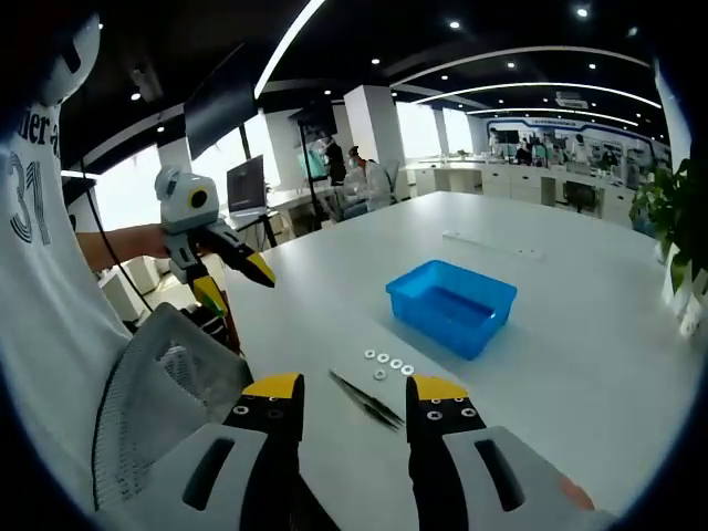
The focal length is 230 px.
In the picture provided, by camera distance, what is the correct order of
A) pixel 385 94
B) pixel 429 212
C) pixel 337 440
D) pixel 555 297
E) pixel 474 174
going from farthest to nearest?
pixel 385 94 > pixel 474 174 > pixel 429 212 > pixel 555 297 > pixel 337 440

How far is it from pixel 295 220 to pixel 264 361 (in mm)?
2948

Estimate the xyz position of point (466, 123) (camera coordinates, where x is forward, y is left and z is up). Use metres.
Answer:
(4.910, -2.992, 4.020)

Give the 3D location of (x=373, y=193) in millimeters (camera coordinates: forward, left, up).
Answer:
(2255, -174, 786)

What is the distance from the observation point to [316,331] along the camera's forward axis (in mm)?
364

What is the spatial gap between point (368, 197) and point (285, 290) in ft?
6.61

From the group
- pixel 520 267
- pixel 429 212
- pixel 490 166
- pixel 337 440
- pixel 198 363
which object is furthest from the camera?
pixel 490 166

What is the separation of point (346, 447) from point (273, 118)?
15.743 ft

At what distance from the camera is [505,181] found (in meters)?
2.07

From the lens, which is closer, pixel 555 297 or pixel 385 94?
pixel 555 297

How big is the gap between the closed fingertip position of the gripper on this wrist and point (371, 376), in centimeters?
15.7

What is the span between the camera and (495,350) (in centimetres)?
25.4

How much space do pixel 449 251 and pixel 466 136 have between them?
6329mm

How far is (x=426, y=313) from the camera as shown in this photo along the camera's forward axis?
293mm

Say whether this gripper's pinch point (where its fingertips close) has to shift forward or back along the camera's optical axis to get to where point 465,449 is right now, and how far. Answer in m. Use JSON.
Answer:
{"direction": "back", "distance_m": 0.081}

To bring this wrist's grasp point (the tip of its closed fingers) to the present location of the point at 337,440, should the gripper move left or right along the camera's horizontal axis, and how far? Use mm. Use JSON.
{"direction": "left", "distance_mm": 22}

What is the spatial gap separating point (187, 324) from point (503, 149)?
547.5cm

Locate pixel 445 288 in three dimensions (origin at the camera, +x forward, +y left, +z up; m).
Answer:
(0.390, -0.157, -0.030)

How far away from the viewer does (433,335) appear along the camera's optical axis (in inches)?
11.75

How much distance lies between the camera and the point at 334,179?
8.116 feet

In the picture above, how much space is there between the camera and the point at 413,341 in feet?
1.01

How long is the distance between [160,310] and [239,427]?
26.5 cm

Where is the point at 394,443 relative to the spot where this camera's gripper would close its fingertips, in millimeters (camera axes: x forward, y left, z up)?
(56, -33, -106)

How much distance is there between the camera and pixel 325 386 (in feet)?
0.86

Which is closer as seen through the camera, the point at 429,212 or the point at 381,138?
the point at 429,212

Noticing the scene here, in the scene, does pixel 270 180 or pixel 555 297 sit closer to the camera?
pixel 555 297

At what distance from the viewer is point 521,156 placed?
3.53m
